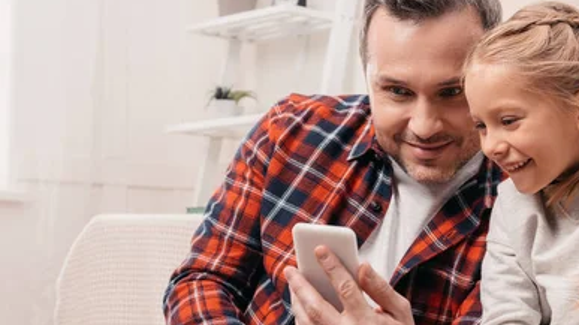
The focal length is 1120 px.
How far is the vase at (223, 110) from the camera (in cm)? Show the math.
Endpoints: (206, 109), (239, 108)
Physical span ≈ 9.6 cm
Apparent span = √((239 − 206)² + (109 − 108)²) = 33 px
Distance from the camera = focal length × physical span / apparent span = 1120 × 9.6 / 33 = 325.8 cm
